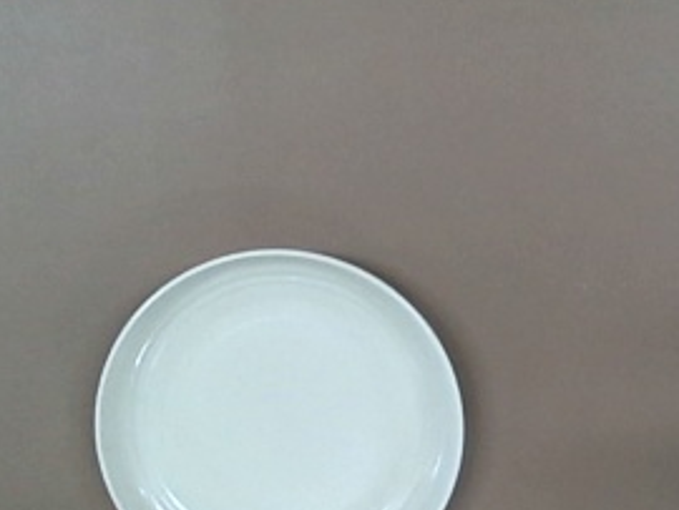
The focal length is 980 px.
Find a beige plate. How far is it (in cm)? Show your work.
Pixel: (280, 428)
Endpoints: (94, 427), (463, 427)
Size in the image = 463 - 94 = 369 px
Actual size: about 20.0 cm
Distance = focal length * actual size / size in the image = 980 * 20.0 / 369 = 53.1 cm
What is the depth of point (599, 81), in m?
0.52
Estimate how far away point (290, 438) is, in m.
0.54
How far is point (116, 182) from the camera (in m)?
0.53
